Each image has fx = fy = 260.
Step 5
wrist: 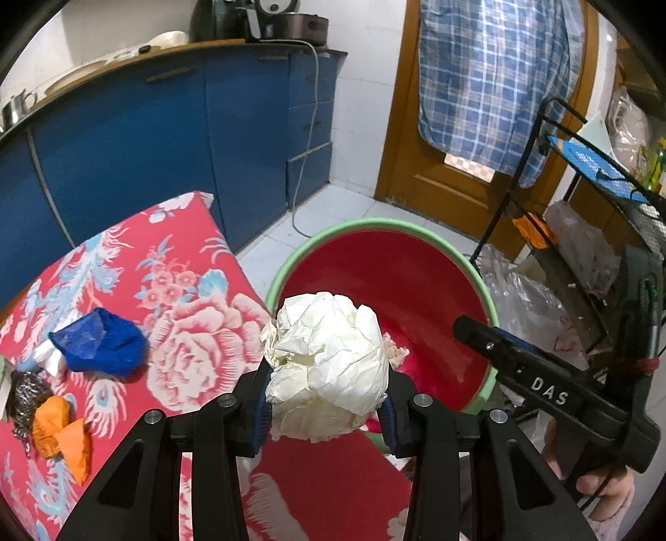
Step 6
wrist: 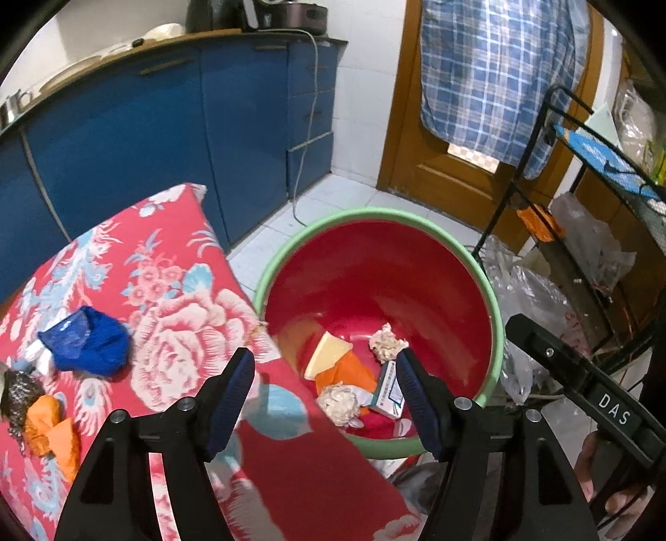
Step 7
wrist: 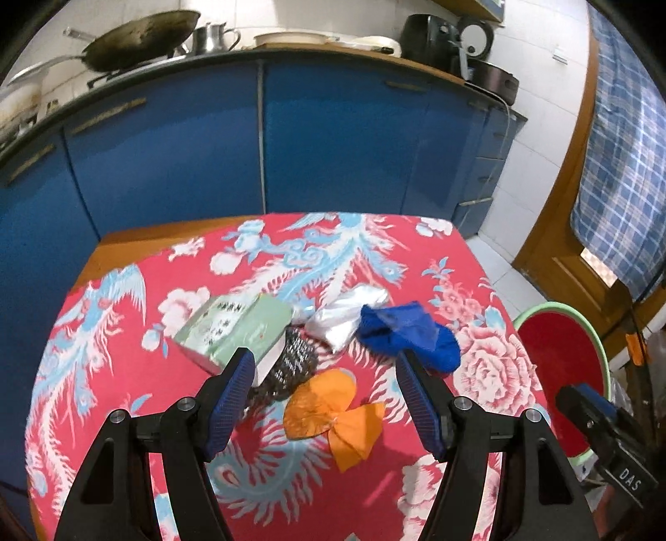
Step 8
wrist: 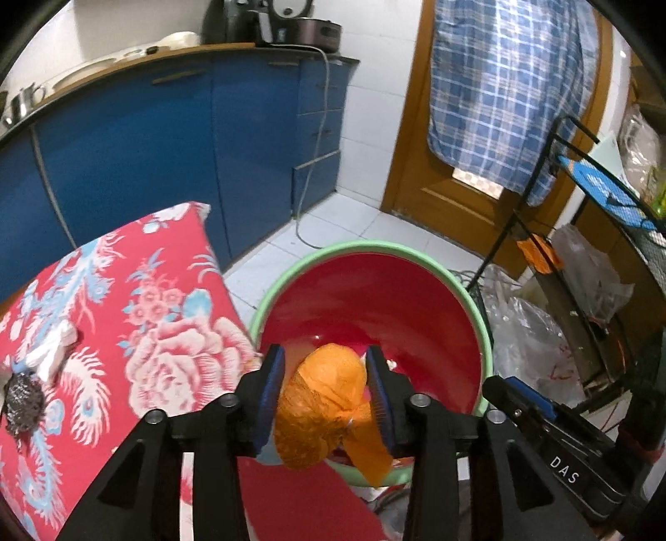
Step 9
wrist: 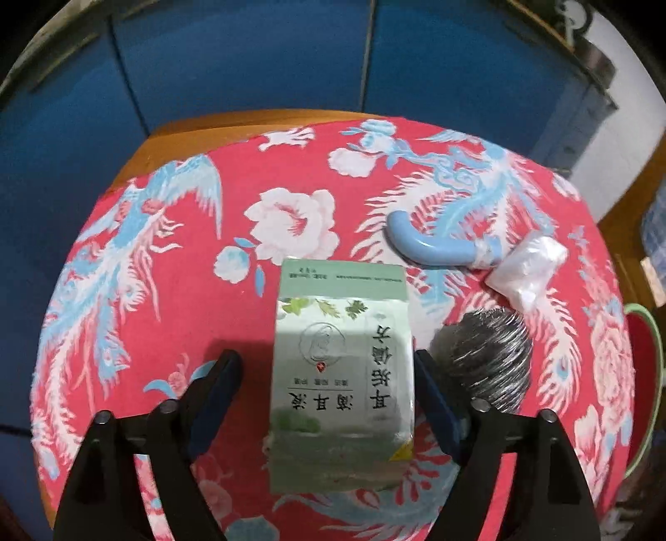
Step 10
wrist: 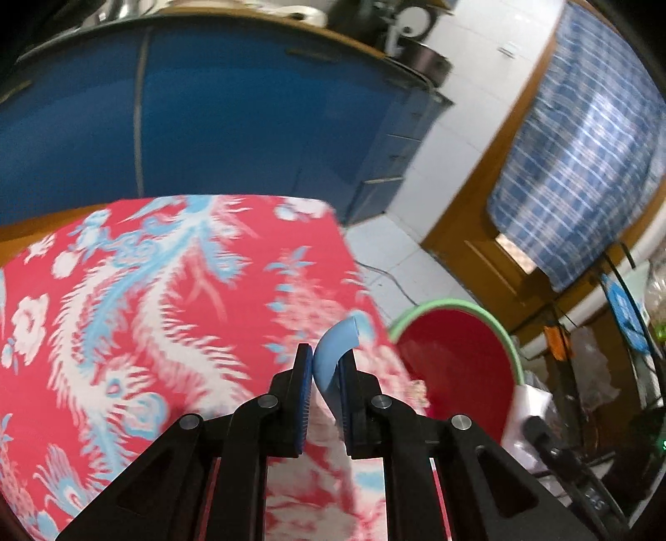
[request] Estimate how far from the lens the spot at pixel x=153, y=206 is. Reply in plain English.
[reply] The spot at pixel x=153, y=206 lies at roughly 233 mm from the camera.
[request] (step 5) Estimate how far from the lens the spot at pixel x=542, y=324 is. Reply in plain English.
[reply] In camera coordinates, the spot at pixel x=542, y=324 has a depth of 383 mm.
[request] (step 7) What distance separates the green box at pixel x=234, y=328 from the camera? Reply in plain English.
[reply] The green box at pixel x=234, y=328 sits 146 mm from the camera.
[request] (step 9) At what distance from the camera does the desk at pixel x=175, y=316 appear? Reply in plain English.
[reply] Seen from the camera, the desk at pixel x=175, y=316 lies at a depth of 127 mm.
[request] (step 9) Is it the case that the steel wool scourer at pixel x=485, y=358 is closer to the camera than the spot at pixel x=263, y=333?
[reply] yep
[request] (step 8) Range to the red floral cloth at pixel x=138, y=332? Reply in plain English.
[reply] From the lens, the red floral cloth at pixel x=138, y=332 is about 174 mm away.
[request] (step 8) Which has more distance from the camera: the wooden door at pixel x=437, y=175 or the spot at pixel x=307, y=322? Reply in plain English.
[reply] Comparing the wooden door at pixel x=437, y=175 and the spot at pixel x=307, y=322, the more distant object is the wooden door at pixel x=437, y=175.
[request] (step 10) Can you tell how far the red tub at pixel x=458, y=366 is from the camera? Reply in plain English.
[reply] The red tub at pixel x=458, y=366 has a depth from the camera of 388 mm.
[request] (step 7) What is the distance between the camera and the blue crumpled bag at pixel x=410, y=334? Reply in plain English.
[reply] Judging by eye, the blue crumpled bag at pixel x=410, y=334 is 183 mm from the camera.
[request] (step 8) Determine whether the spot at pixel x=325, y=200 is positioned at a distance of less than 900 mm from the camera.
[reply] nope
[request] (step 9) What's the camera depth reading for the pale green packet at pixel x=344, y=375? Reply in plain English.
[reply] The camera sees the pale green packet at pixel x=344, y=375 at a depth of 88 mm.
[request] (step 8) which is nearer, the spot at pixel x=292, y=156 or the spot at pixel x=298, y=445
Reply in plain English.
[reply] Between the spot at pixel x=292, y=156 and the spot at pixel x=298, y=445, the one closer to the camera is the spot at pixel x=298, y=445.
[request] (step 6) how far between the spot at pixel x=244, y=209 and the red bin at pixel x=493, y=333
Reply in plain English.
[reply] The segment joining the spot at pixel x=244, y=209 and the red bin at pixel x=493, y=333 has a length of 911 mm.
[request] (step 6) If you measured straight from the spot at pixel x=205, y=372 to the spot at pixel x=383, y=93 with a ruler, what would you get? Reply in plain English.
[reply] Going straight from the spot at pixel x=205, y=372 to the spot at pixel x=383, y=93 covers 1269 mm.
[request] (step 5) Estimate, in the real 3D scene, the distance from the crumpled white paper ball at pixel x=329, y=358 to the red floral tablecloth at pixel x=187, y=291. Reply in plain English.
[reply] The real-world distance between the crumpled white paper ball at pixel x=329, y=358 and the red floral tablecloth at pixel x=187, y=291 is approximately 170 mm.
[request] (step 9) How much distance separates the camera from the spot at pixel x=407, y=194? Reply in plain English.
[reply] Along the camera's viewing axis, the spot at pixel x=407, y=194 is 169 mm out.
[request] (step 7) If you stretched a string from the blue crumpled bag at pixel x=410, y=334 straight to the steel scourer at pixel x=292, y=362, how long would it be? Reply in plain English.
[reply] Going straight from the blue crumpled bag at pixel x=410, y=334 to the steel scourer at pixel x=292, y=362 covers 89 mm.
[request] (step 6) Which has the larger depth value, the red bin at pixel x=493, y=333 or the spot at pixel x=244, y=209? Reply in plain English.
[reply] Ranking the red bin at pixel x=493, y=333 and the spot at pixel x=244, y=209 by depth, the farther comes out as the spot at pixel x=244, y=209.
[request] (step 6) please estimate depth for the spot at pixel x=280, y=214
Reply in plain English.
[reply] The spot at pixel x=280, y=214 sits 1117 mm from the camera.
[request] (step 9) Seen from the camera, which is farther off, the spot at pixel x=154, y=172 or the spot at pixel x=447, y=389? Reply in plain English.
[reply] Given the spot at pixel x=154, y=172 and the spot at pixel x=447, y=389, the farther one from the lens is the spot at pixel x=154, y=172.
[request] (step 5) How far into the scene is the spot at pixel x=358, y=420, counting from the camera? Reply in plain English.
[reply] The distance from the camera to the spot at pixel x=358, y=420 is 81 mm.
